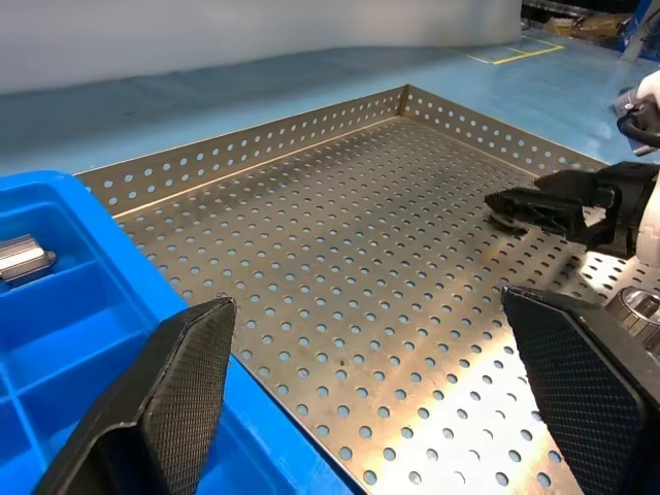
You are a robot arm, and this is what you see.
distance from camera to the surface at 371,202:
36.5 cm
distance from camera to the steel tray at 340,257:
30.6 cm
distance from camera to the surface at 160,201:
33.2 cm
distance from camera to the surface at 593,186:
30.0 cm
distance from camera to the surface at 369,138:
47.0 cm
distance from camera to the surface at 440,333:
26.6 cm
